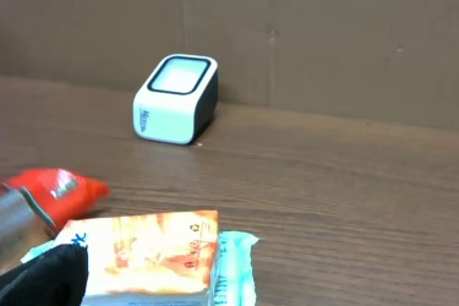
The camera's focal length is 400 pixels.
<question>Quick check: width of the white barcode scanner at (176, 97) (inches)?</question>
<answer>4.5</answer>
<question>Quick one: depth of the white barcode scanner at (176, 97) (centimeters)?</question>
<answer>52.2</answer>
